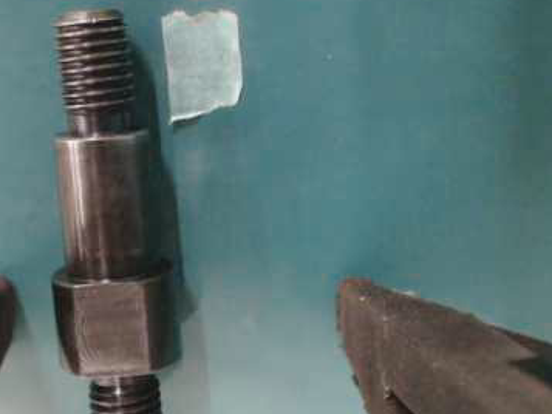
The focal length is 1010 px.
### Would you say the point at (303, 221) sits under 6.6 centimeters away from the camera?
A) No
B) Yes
A) No

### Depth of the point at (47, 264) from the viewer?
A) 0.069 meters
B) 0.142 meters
B) 0.142 meters

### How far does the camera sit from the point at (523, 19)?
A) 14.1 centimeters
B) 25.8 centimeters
A) 14.1 centimeters

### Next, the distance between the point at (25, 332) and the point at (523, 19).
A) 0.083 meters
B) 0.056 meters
A) 0.083 meters

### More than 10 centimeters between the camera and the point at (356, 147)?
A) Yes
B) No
A) Yes

